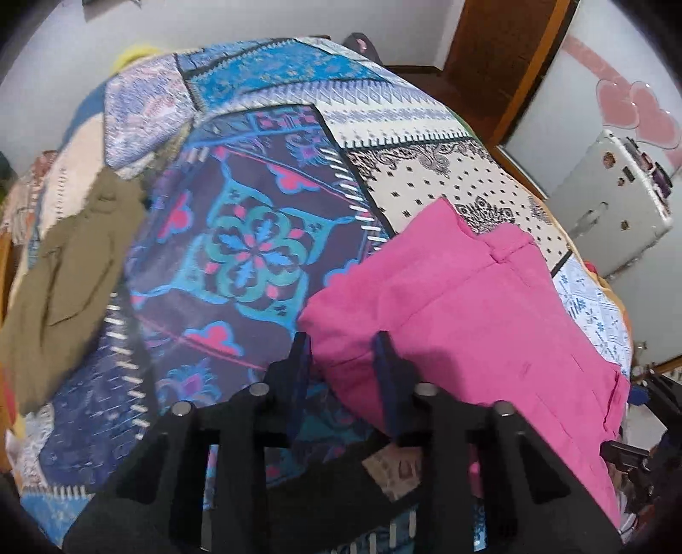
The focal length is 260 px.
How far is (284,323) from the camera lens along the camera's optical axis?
15.5 centimetres

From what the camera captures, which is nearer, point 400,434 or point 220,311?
point 400,434

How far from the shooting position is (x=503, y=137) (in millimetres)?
1005

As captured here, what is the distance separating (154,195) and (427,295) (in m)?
0.20

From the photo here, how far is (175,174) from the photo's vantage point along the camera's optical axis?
0.532 feet

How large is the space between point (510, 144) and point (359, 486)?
1475mm

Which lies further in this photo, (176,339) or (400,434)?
(176,339)

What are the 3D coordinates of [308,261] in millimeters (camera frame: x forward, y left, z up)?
(175, 23, 9)

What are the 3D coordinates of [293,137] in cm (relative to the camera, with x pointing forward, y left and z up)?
(20.9, 4.3, 12.3)

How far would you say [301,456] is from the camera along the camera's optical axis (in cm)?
9.8

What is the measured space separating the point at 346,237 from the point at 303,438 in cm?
13.9

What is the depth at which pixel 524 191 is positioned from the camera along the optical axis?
276 mm

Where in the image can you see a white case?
(610, 213)

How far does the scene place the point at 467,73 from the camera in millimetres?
1400

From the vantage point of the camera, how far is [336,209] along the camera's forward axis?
7.89 inches

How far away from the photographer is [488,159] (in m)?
0.29

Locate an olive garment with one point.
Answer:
(64, 277)

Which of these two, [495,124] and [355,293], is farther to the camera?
[495,124]

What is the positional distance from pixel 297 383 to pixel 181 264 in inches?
4.78
